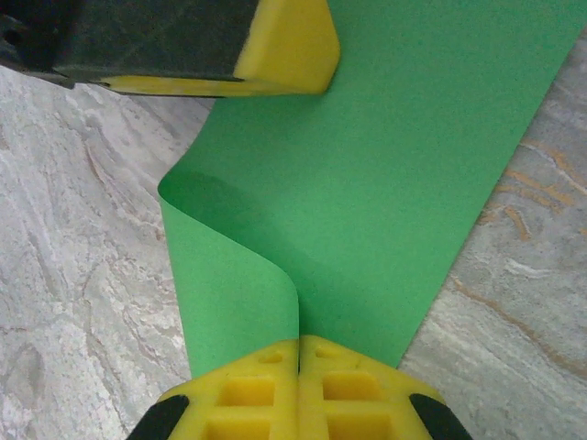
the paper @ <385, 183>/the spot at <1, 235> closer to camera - The paper @ <385, 183>.
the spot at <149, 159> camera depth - 0.147 metres.
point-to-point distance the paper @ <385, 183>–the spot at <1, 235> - 0.216 metres.
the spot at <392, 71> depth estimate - 0.101 metres.
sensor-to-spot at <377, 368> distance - 0.073 metres.
